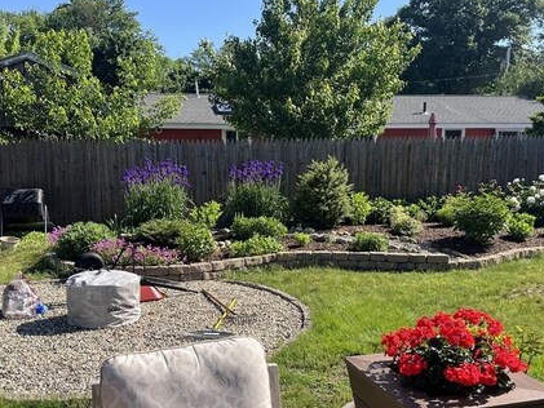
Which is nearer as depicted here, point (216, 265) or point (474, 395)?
point (474, 395)

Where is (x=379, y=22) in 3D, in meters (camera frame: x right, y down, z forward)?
(2.98, -5.04, 17.09)

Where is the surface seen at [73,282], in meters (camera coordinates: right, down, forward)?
(-1.82, 0.72, 5.40)

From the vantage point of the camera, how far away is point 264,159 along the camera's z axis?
37.0ft

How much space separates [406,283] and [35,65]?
35.5 ft

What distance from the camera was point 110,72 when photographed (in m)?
24.0

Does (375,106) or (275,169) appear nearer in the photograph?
(275,169)

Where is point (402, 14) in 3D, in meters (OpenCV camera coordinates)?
(10.46, -15.14, 49.31)

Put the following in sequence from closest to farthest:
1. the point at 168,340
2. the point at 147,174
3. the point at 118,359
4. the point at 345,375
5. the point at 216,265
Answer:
1. the point at 118,359
2. the point at 345,375
3. the point at 168,340
4. the point at 216,265
5. the point at 147,174

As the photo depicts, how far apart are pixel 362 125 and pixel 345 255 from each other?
9.39m

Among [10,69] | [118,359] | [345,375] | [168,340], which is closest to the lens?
[118,359]

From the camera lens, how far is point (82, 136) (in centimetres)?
1339

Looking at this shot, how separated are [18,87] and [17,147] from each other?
115 inches

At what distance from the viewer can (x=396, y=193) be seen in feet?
39.1

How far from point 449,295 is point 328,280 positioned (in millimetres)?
1380

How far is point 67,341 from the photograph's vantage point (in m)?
5.04

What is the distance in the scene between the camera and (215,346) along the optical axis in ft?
7.43

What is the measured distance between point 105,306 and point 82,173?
5.94 meters

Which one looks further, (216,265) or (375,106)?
(375,106)

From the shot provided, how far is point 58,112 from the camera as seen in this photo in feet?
42.4

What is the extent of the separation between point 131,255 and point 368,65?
10.8 m

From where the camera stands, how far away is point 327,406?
12.3 ft

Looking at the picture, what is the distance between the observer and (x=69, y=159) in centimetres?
1081
